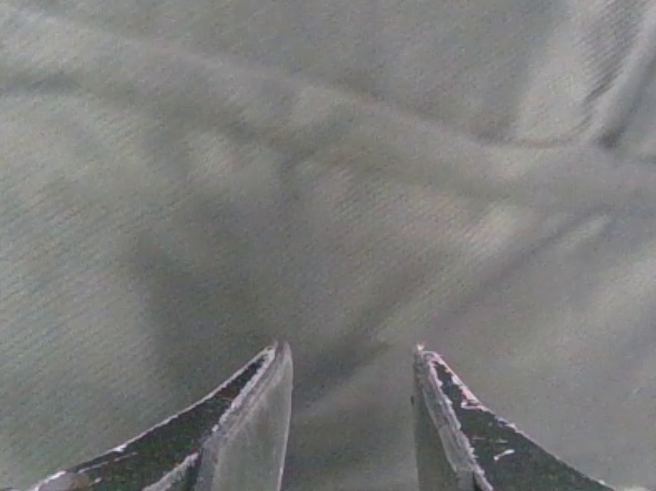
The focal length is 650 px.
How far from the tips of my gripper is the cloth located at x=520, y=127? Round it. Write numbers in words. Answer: nine centimetres
